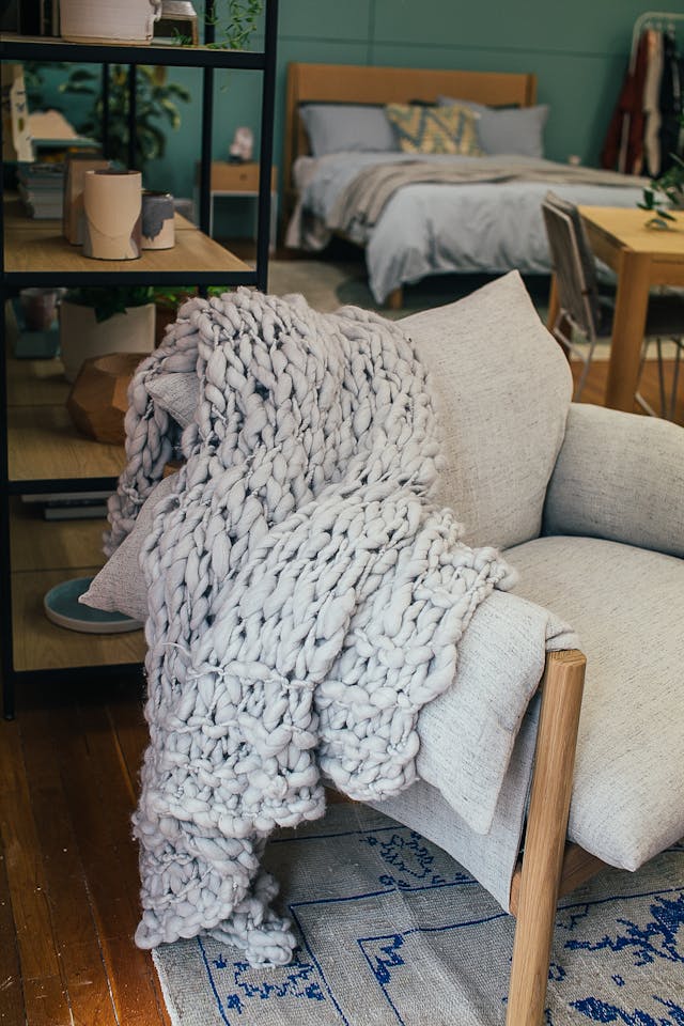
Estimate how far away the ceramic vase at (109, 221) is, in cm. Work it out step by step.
Opposite edges: (112, 172), (112, 261)
Actual size: about 15.9 cm
Apparent size = 261 - 172 = 89 px
Focal length: about 1160 px
Depth = focal length * actual size / apparent size = 1160 * 15.9 / 89 = 207.2 cm
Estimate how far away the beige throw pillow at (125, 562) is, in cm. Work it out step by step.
Opposite edges: (173, 474), (140, 622)
Actual size: about 21.6 cm
Apparent size = sqrt((173 - 140)^2 + (622 - 474)^2) = 152 px
Depth = focal length * actual size / apparent size = 1160 * 21.6 / 152 = 164.8 cm
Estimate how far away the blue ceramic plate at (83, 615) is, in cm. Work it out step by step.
Opposite edges: (44, 598), (141, 627)
Actual size: about 20.8 cm
Apparent size = sqrt((141 - 44)^2 + (627 - 598)^2) = 101 px
Depth = focal length * actual size / apparent size = 1160 * 20.8 / 101 = 238.9 cm
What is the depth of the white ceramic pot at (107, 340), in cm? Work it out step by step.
Opposite edges: (60, 341), (154, 341)
Actual size: about 20.6 cm
Apparent size = 154 - 60 = 94 px
Depth = focal length * actual size / apparent size = 1160 * 20.6 / 94 = 254.2 cm
